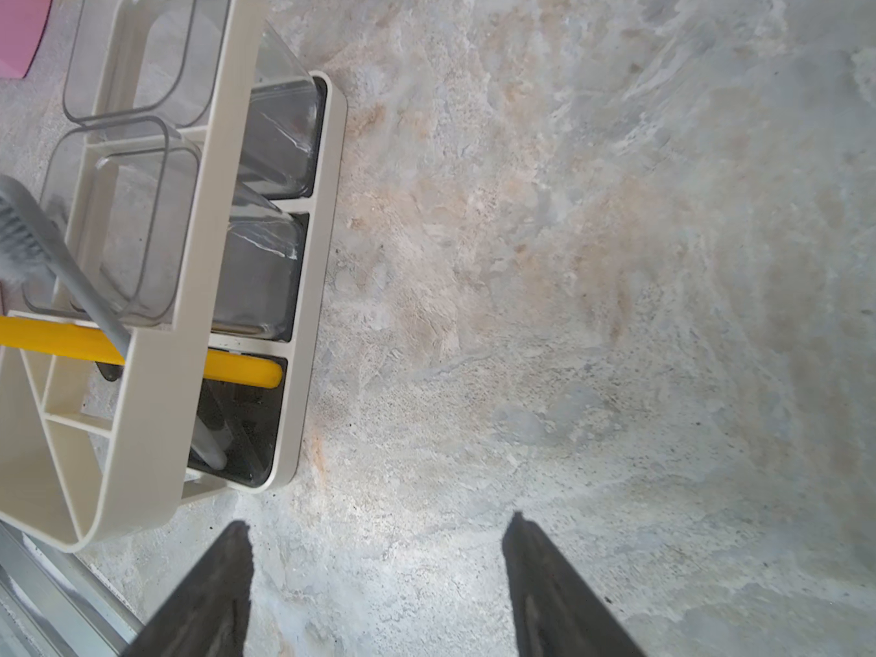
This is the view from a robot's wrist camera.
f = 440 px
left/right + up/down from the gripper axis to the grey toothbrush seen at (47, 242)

9.6 centimeters left, 4.3 centimeters up.

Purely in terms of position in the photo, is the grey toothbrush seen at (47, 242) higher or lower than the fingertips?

Higher.

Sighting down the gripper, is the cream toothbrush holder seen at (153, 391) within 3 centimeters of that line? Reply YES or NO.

NO.

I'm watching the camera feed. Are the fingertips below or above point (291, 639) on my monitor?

Above.

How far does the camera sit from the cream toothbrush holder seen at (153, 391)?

Around 15.5 centimeters.

